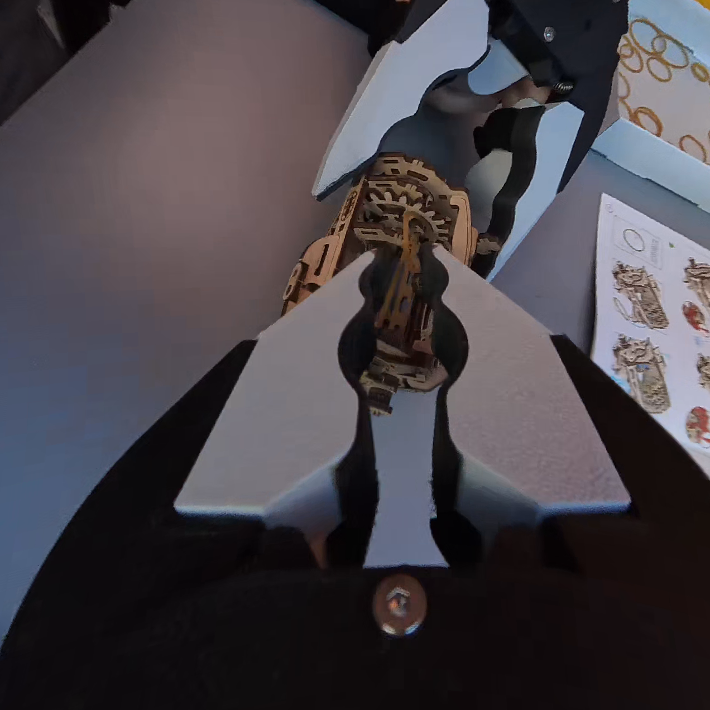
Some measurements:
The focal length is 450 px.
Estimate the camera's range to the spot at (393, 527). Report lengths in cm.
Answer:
Close to 21.3 centimeters.
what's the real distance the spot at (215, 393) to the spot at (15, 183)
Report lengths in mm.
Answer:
That's roughly 180 millimeters.
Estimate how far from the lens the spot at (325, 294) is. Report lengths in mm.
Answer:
Roughly 110 millimeters from the viewpoint.
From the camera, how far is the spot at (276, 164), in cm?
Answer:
It's 23.0 centimeters away.
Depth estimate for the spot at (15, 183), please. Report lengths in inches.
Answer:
Approximately 7.8 inches.
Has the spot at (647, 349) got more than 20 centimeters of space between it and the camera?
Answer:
yes
